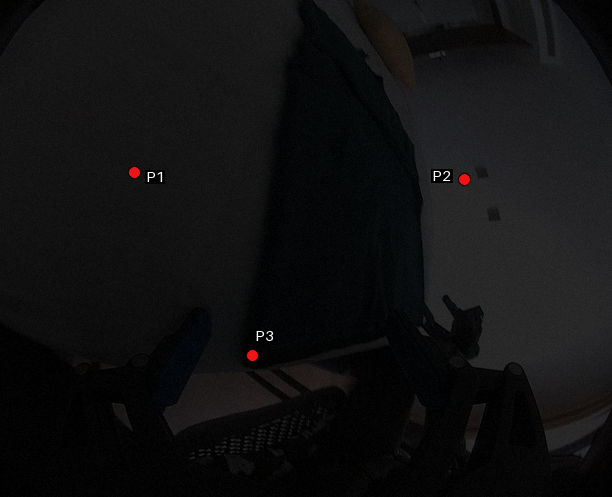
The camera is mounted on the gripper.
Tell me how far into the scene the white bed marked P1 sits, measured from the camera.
9.1 cm.
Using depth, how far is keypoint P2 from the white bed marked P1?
204.8 cm.
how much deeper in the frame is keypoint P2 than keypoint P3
137.5 cm.
